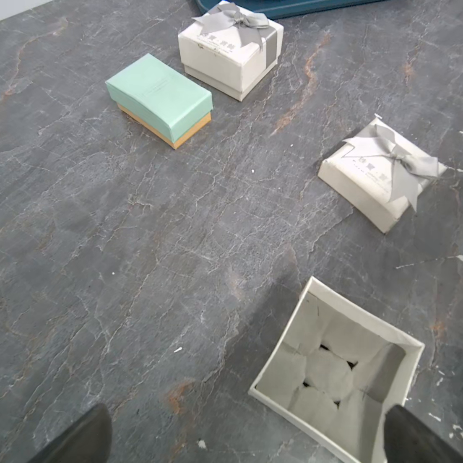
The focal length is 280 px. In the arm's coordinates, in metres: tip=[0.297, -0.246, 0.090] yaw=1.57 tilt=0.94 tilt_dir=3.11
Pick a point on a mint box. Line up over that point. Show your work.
Mint box: pixel (159, 97)
Where the gripper would land: (243, 409)
Error right in the picture ≈ -0.072 m
Error up in the picture ≈ 0.220 m
Picture right, in the arm's axes = (cos(yaw), sin(yaw)) = (cos(1.57), sin(1.57)) = (0.001, 1.000)
Picture up, in the arm's axes = (-sin(yaw), cos(yaw)) = (-1.000, 0.001)
Move = error right × picture right + error up × picture up = -0.072 × (0.001, 1.000) + 0.220 × (-1.000, 0.001) = (-0.220, -0.072) m
Goal = tip + move = (0.297, -0.246) + (-0.220, -0.072) = (0.077, -0.318) m
Length of the move = √((-0.220)² + (-0.072)²) = 0.231 m
Lined up already (within 0.02 m)? 0.231 ≥ 0.02, so no
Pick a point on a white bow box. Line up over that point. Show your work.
White bow box: pixel (230, 47)
Where the gripper would land: (243, 409)
Error right in the picture ≈ -0.014 m
Error up in the picture ≈ 0.275 m
Picture right, in the arm's axes = (cos(yaw), sin(yaw)) = (cos(1.57), sin(1.57)) = (0.001, 1.000)
Picture up, in the arm's axes = (-sin(yaw), cos(yaw)) = (-1.000, 0.001)
Move = error right × picture right + error up × picture up = -0.014 × (0.001, 1.000) + 0.275 × (-1.000, 0.001) = (-0.275, -0.014) m
Goal = tip + move = (0.297, -0.246) + (-0.275, -0.014) = (0.022, -0.260) m
Length of the move = √((-0.275)² + (-0.014)²) = 0.275 m
Lined up already (within 0.02 m)? 0.275 ≥ 0.02, so no
